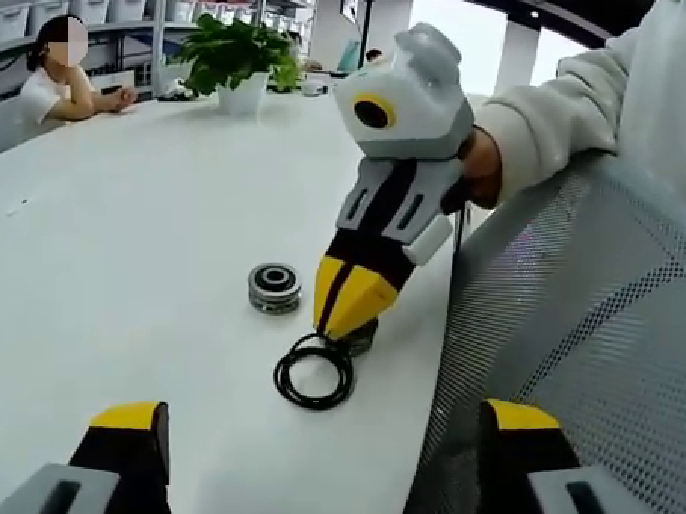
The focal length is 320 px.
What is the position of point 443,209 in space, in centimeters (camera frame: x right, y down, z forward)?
(6.1, -2.9, 18.5)

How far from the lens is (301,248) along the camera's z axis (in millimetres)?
311

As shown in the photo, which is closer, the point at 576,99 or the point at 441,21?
the point at 576,99

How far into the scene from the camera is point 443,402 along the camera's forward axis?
0.705 feet

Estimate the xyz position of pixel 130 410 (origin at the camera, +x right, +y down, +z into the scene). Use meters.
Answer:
(-0.072, 0.052, 0.082)

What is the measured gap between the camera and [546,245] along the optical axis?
24.1cm

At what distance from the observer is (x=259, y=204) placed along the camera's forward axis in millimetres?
375

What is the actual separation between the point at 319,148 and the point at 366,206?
43.0 centimetres

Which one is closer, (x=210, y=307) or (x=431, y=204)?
(x=431, y=204)

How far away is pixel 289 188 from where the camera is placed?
426 millimetres

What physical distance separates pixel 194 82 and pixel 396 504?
0.950 metres

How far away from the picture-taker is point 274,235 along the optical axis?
1.061ft

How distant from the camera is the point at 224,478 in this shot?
129 millimetres

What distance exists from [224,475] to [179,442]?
3.3 cm

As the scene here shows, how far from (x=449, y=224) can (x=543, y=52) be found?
6149 millimetres

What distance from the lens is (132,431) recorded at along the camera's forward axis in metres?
0.072

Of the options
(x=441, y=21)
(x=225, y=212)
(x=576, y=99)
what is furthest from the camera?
(x=441, y=21)

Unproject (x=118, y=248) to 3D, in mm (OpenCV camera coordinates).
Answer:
(-225, -9, 264)

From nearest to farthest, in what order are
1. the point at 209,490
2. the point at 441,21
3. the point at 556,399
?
1. the point at 209,490
2. the point at 556,399
3. the point at 441,21

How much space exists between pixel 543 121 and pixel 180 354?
34.4 centimetres

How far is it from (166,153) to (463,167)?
52.4 centimetres

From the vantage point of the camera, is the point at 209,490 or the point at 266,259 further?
the point at 266,259

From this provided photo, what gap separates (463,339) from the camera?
0.262 m
